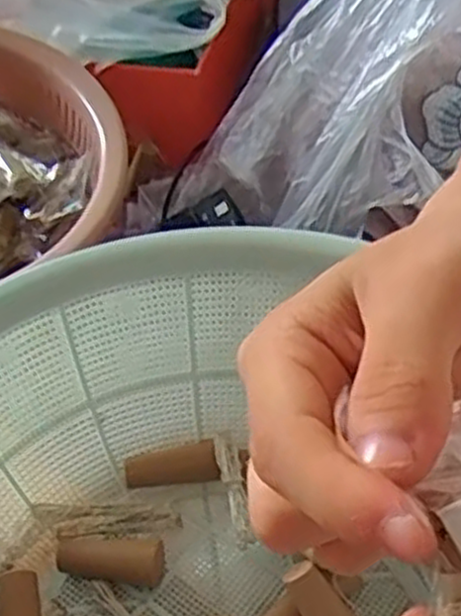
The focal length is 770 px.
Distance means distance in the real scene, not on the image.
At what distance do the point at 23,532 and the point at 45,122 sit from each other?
15.27 inches

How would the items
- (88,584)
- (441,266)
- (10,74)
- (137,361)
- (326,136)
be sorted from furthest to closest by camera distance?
(10,74)
(326,136)
(137,361)
(88,584)
(441,266)

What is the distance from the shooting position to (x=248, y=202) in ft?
2.245

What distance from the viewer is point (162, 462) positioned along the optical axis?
0.382 meters

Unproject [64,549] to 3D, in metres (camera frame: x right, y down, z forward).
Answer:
(-0.079, 0.114, 0.351)

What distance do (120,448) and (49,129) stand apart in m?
0.343

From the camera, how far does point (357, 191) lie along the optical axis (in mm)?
550

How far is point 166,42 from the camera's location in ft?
2.036

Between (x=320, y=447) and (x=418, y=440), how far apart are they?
19 millimetres

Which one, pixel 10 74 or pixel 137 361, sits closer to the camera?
pixel 137 361

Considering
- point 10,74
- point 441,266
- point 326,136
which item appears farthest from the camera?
point 10,74

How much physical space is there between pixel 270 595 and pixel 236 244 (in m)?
0.165

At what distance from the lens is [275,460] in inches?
6.00

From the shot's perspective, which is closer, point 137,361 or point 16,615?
point 16,615

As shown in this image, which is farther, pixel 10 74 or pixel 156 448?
pixel 10 74

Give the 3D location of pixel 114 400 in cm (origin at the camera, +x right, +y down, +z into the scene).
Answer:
(-5.9, 4.7, 38.6)

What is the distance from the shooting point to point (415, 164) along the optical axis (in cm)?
54.3

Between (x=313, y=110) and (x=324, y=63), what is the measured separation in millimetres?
51

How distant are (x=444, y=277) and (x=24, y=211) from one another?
448mm

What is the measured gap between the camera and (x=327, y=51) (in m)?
0.554

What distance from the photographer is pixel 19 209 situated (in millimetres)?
585

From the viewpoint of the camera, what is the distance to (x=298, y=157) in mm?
623

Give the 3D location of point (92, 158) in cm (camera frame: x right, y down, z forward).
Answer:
(-10.1, -10.4, 59.3)
